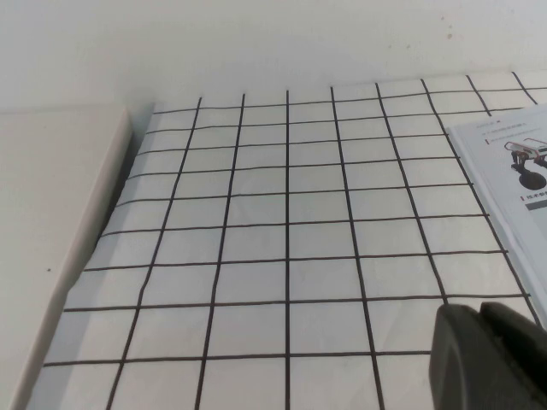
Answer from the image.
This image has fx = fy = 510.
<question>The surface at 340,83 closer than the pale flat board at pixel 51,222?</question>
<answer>No</answer>
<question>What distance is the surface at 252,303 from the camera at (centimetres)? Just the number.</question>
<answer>30.8</answer>
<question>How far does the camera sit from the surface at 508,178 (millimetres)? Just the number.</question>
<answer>375</answer>
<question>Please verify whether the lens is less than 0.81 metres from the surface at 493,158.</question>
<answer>Yes</answer>
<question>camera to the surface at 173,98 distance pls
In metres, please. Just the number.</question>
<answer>0.477</answer>
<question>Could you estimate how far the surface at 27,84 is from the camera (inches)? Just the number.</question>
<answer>18.1</answer>
